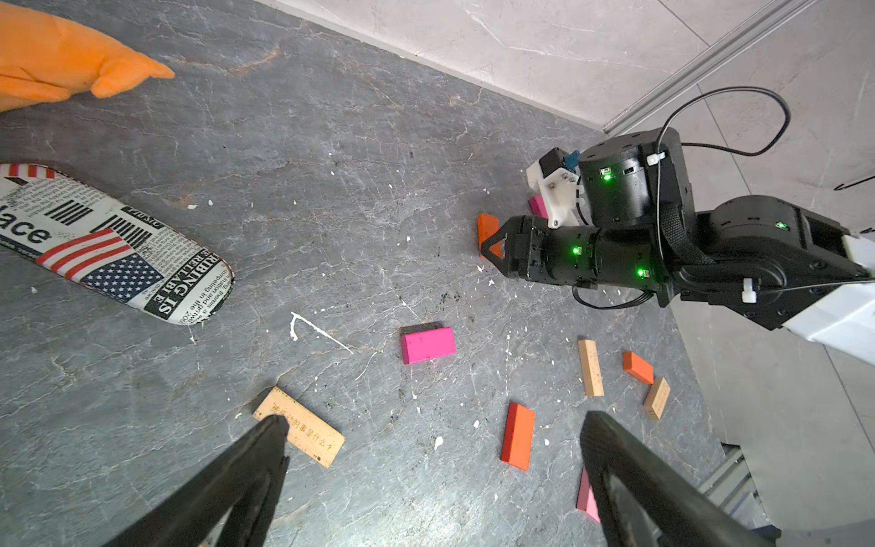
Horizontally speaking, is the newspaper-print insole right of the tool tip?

No

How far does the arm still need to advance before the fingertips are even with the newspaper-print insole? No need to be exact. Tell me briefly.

About 5 in along the axis.

